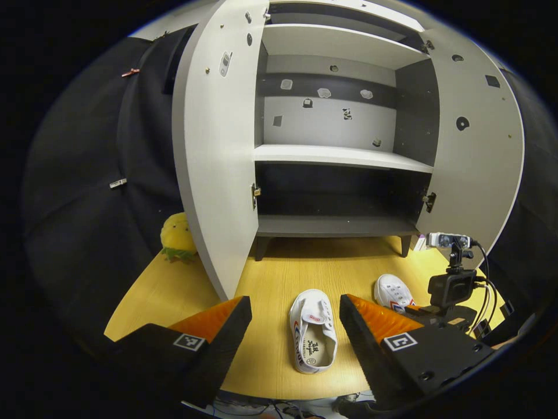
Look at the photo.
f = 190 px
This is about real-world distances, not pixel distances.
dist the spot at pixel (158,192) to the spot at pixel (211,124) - 75.8 centimetres
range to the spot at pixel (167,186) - 75.1 centimetres
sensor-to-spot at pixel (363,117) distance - 53.4 centimetres
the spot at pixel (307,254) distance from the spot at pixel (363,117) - 56.4 centimetres
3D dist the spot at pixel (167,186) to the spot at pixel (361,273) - 87.1 centimetres
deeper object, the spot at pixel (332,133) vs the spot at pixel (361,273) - the spot at pixel (332,133)
